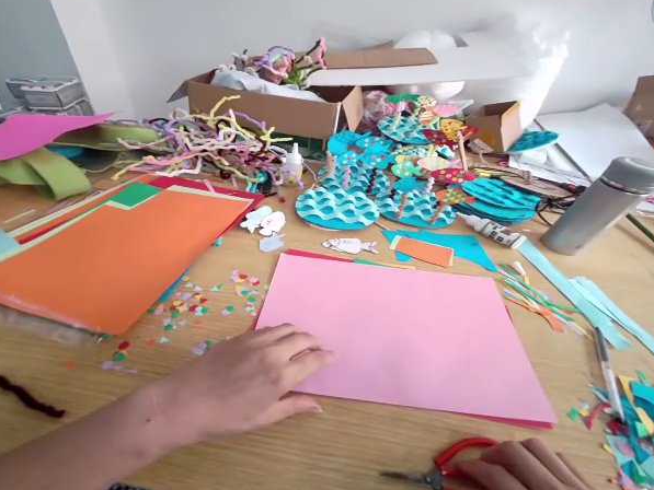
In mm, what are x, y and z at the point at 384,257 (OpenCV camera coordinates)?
(83, 21, 513)

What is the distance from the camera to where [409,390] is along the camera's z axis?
363 millimetres

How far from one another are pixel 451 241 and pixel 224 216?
1.197 ft

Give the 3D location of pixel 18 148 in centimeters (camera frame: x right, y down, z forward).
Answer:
(-44.4, -18.4, 46.2)

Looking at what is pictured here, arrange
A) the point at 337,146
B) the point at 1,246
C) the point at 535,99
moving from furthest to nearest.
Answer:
the point at 535,99 > the point at 337,146 > the point at 1,246

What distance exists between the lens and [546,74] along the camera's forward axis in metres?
0.833

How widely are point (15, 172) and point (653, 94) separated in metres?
1.472

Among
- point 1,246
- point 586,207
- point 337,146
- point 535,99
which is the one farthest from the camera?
point 535,99

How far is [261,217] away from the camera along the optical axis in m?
0.542

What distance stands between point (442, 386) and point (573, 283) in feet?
0.990

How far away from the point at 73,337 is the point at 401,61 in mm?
928

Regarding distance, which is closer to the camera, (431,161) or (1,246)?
(1,246)

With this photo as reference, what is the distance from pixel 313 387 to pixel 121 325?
0.209m

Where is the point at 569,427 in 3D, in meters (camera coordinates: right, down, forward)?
(0.221, 0.216, 0.359)

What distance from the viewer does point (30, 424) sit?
31.3 centimetres

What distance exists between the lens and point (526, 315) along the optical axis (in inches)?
17.98

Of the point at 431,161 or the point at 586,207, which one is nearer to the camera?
the point at 586,207

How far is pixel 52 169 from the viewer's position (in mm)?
495

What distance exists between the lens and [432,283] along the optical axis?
479 millimetres

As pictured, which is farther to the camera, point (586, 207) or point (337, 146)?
point (337, 146)

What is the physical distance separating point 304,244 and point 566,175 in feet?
2.237

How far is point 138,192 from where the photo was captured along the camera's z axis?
56.6 centimetres

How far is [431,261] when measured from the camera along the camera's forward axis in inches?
20.42
